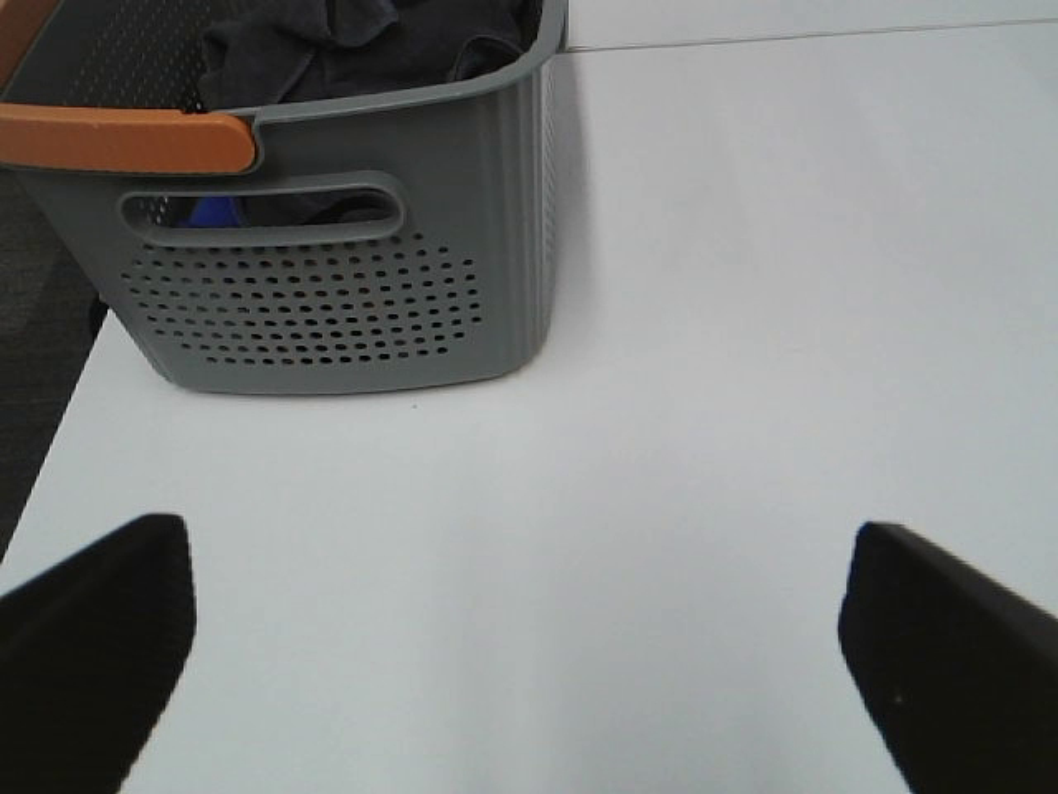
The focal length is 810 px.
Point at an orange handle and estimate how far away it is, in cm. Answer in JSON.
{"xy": [133, 139], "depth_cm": 31.6}
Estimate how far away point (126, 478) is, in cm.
44.6
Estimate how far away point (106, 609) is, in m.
0.097
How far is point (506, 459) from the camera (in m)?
0.433
